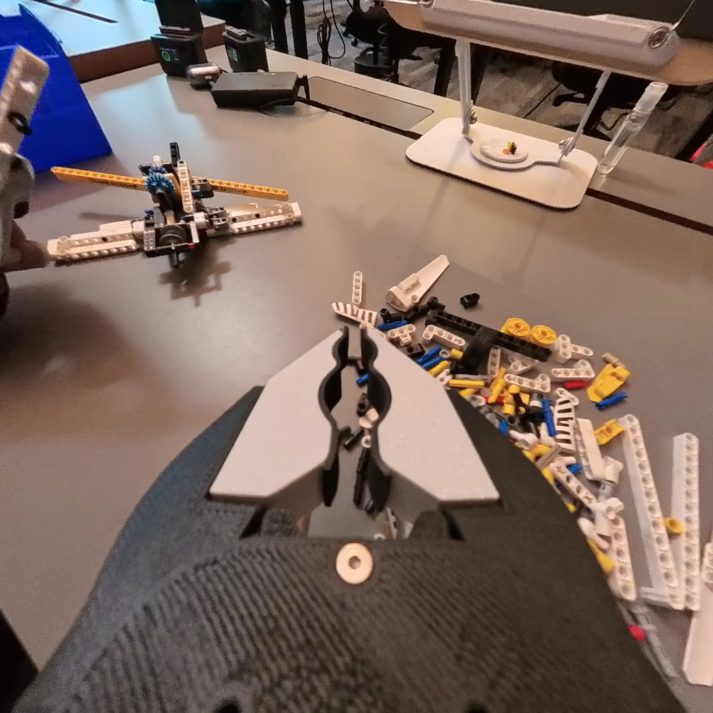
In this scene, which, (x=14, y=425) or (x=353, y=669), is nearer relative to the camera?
(x=353, y=669)

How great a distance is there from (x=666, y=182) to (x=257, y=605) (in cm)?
59.5

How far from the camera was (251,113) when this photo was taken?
468 mm

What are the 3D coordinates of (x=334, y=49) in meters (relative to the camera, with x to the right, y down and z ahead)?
(-0.220, -3.049, 2.972)

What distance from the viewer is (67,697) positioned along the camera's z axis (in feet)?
0.129

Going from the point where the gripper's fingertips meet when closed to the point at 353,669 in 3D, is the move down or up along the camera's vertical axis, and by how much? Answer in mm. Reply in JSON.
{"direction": "down", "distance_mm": 56}

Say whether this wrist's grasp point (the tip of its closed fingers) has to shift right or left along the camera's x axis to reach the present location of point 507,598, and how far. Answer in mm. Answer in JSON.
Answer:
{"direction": "right", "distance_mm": 23}

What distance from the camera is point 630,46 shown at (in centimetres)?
22.5

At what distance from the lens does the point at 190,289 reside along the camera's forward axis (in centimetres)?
26.4

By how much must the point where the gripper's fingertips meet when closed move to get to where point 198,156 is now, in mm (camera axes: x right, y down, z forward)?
(-207, -248, 240)

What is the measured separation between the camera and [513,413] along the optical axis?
0.200 meters

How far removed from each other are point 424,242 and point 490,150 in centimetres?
20.4

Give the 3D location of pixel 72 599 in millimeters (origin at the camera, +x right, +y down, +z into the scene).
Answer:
(-141, 121, 149)

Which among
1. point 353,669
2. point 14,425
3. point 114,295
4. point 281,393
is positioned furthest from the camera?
point 114,295

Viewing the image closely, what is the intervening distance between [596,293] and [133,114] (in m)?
0.664

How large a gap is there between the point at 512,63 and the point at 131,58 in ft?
12.357

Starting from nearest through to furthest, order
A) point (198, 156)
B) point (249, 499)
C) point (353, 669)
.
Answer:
point (353, 669) → point (249, 499) → point (198, 156)

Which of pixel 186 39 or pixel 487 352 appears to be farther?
pixel 186 39

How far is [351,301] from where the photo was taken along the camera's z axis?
0.861 ft

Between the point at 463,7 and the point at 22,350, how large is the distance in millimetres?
460

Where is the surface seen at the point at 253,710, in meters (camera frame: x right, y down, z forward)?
(-0.013, 0.043, 0.037)

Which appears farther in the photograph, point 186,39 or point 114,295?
point 186,39

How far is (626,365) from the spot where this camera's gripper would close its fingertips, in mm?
225

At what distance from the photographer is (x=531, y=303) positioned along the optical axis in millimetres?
266

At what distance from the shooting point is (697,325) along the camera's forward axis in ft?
0.839

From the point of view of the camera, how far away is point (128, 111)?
0.459m

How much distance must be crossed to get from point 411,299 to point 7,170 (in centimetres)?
24.6
